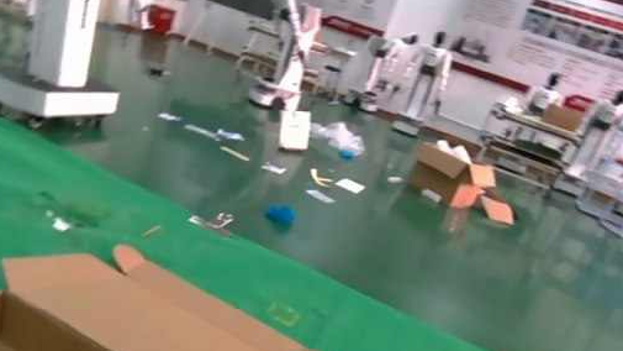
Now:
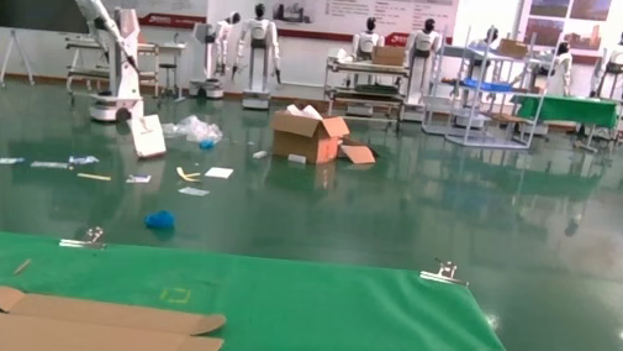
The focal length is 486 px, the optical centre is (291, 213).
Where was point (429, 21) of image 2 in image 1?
[622, 93]
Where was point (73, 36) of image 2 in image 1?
[257, 20]
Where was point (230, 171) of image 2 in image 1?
[361, 187]
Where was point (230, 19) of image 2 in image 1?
[407, 39]
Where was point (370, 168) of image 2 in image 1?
[505, 228]
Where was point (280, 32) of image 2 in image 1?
[454, 65]
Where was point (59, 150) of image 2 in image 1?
[212, 119]
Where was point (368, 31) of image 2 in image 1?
[547, 86]
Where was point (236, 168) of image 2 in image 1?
[366, 186]
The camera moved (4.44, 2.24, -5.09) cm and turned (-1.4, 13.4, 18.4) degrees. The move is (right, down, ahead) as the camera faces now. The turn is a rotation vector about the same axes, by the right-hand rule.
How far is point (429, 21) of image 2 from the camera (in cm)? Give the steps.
Match in image 1: (622, 93)
Lens distortion: small
Corrected for the turn = (622, 93) rotated by (1.4, -13.4, -18.4) degrees = (431, 22)
Disparity in x = 431 - 429 = 2 px, too small to triangulate
Estimated depth ≈ 611.9 cm
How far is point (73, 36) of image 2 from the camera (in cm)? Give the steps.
Match in image 1: (257, 20)
Lens distortion: small
Corrected for the turn = (257, 20) rotated by (1.4, -13.4, -18.4) degrees = (73, 35)
Disparity in y = 35 - 36 = -1 px, too small to triangulate
Estimated depth ≈ 630.6 cm
